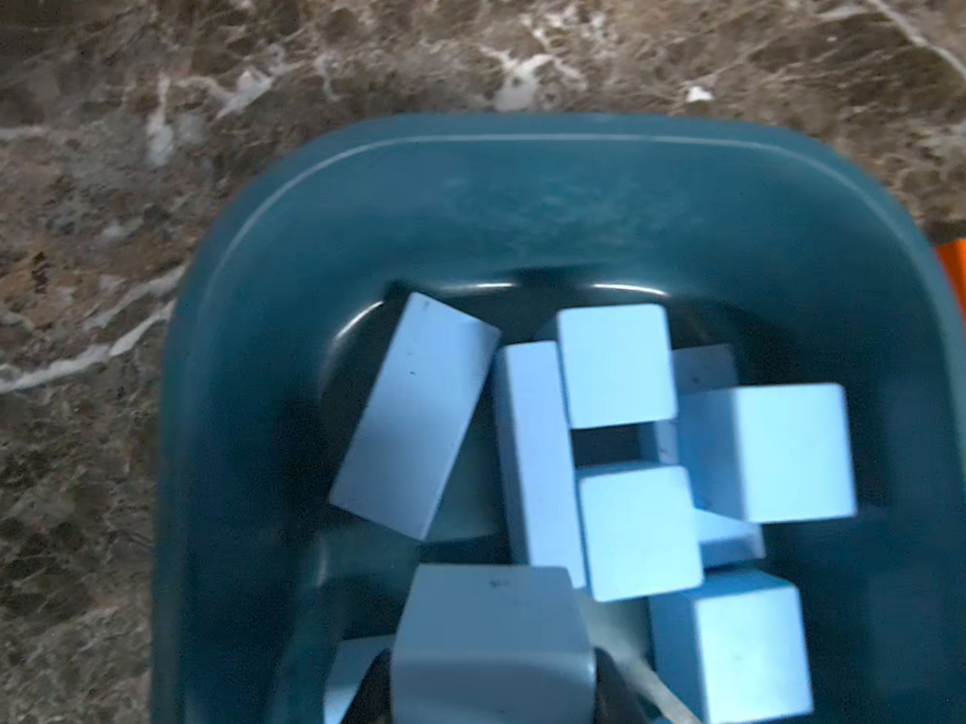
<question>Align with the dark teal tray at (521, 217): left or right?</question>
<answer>right</answer>
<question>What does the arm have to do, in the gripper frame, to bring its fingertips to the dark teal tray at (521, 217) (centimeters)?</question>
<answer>right: 1.1 centimeters, up: 6.2 centimeters and forward: 7.7 centimeters</answer>
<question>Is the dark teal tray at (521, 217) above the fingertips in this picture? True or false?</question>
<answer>true</answer>
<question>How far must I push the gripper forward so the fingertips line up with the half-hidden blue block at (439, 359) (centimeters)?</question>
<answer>7.1 centimeters</answer>
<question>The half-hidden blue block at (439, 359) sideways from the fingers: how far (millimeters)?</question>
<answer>left: 12 millimeters</answer>
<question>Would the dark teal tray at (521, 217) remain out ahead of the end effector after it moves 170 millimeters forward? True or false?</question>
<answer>false</answer>
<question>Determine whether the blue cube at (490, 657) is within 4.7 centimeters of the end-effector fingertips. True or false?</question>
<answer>true</answer>
